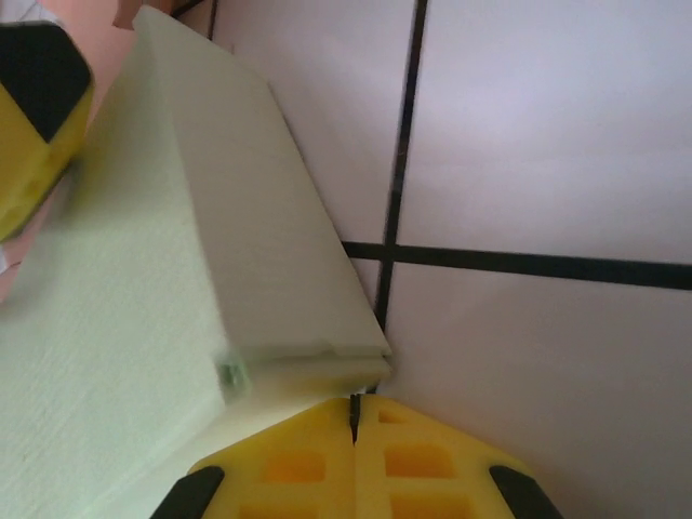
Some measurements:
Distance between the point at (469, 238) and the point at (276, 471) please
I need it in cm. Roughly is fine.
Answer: 6 centimetres
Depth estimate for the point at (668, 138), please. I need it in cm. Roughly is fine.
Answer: 7 centimetres
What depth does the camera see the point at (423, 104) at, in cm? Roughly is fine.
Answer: 10 centimetres
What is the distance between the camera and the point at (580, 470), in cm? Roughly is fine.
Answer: 7 centimetres
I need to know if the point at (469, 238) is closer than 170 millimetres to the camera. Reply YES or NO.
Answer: YES
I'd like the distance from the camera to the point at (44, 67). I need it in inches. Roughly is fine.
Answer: 4 inches
